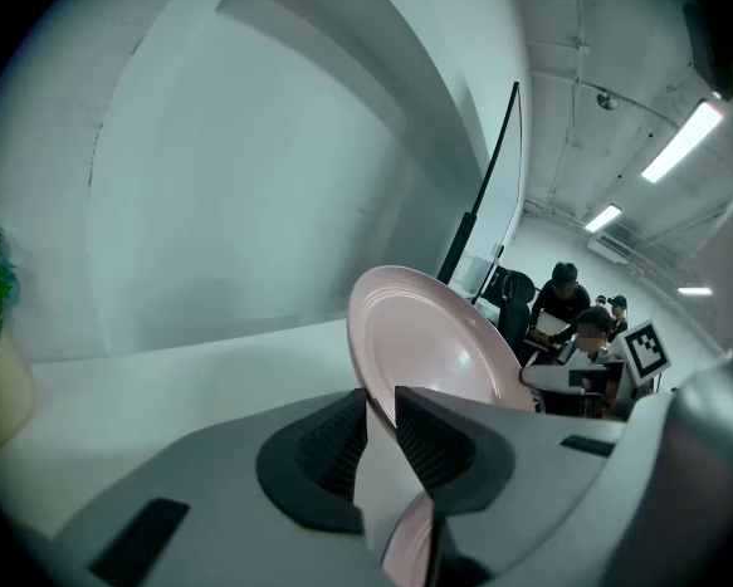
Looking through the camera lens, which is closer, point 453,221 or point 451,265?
point 451,265

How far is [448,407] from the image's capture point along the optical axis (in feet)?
0.237

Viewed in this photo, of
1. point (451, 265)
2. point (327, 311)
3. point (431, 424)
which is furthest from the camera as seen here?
point (327, 311)

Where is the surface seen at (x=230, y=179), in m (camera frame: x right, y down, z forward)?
(-0.278, -0.232, 0.309)

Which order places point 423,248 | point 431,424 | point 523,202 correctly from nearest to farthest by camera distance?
point 431,424
point 423,248
point 523,202

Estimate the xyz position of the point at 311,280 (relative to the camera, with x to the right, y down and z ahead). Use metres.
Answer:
(-0.174, -0.040, 0.588)

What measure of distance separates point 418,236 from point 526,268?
4272mm

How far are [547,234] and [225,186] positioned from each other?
5400 mm

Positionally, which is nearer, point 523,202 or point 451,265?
point 451,265

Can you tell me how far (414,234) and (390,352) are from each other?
2.736ft

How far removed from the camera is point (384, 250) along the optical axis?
0.782m

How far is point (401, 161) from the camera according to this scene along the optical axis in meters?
0.602

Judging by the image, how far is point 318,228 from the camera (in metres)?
0.520

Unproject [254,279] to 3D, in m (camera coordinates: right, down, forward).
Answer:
(-0.287, -0.036, 0.452)

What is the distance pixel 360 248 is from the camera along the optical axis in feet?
2.215

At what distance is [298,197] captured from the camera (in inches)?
17.20

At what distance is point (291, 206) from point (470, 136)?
28.73 inches

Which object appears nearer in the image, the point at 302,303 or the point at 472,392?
the point at 472,392

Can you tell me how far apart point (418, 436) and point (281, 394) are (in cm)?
21.8

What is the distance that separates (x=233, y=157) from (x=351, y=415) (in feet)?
1.540

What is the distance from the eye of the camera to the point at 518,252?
3.612 m

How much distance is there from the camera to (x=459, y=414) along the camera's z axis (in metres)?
0.065

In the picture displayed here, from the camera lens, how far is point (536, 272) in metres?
3.374
